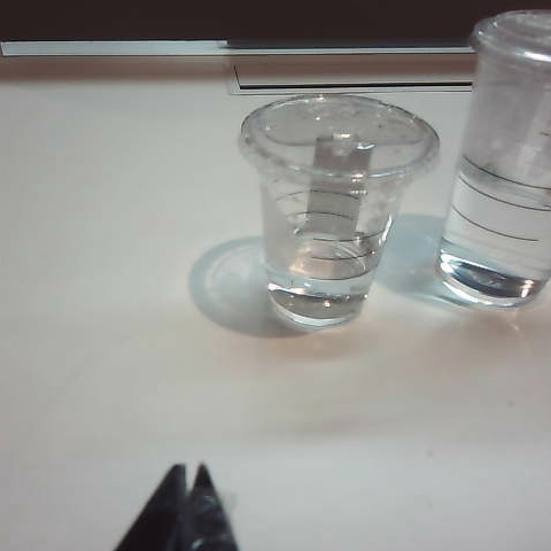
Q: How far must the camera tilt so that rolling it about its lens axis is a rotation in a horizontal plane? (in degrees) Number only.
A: 52
